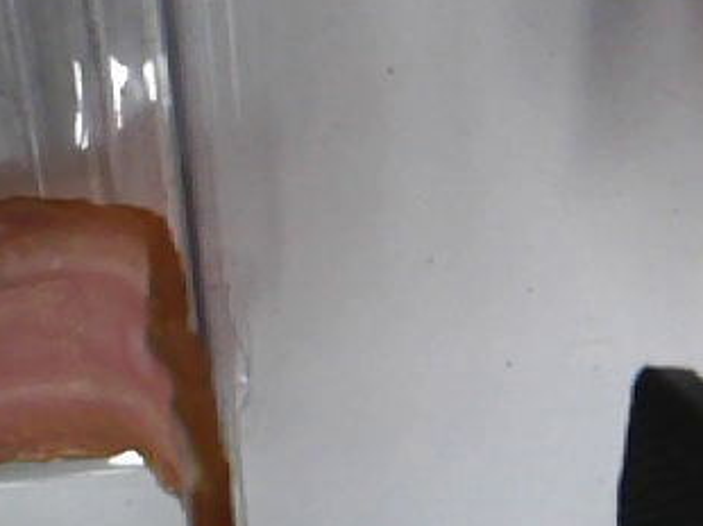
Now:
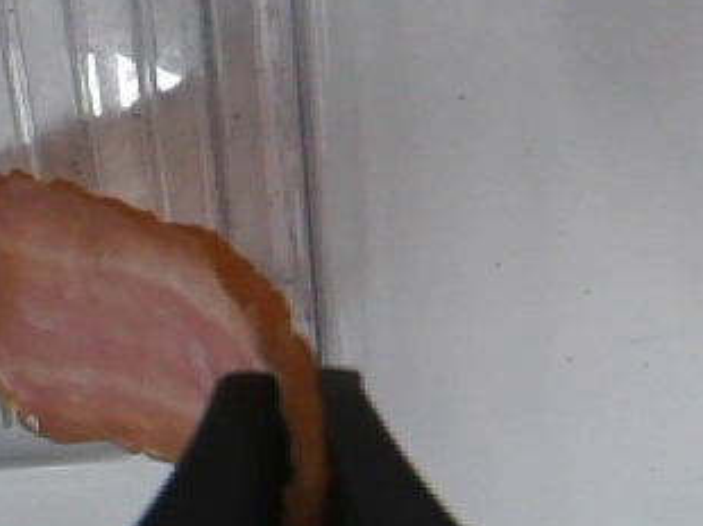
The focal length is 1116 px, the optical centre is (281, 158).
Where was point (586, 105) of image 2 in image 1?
[532, 81]
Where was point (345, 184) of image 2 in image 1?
[253, 171]
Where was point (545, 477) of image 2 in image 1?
[480, 492]
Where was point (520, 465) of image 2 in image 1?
[452, 480]
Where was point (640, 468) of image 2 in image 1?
[586, 481]
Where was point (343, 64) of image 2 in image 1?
[248, 32]
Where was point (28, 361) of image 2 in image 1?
out of view
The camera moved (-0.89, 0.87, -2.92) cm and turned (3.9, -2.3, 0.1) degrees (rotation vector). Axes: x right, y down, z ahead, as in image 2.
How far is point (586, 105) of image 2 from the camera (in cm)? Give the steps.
In image 1: (532, 81)
Lens distortion: small
With the camera's turn undone = (532, 81) rotated by (-3.9, 2.3, -0.1) degrees = (579, 156)
Shift in y = 156 − 105 = 51 px
Pixels from centre = 156 − 158 = -2 px
Depth = (focal length × move down − pixels from centre × move ahead) / shift = (1116 × 0.87 − (-2) × (-2.92)) / 51 = (970.92 − 5.84) / 51 = 965.08 / 51 = 18.9 cm
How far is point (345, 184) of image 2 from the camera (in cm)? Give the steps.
In image 1: (253, 171)
Lens distortion: small
With the camera's turn undone = (253, 171) rotated by (-3.9, 2.3, -0.1) degrees = (298, 247)
Shift in y = 247 − 184 = 63 px
Pixels from centre = 247 − 158 = 89 px
Depth = (focal length × move down − pixels from centre × move ahead) / shift = (1116 × 0.87 − 89 × (-2.92)) / 63 = (970.92 − (-259.88)) / 63 = 1230.8 / 63 = 19.5 cm
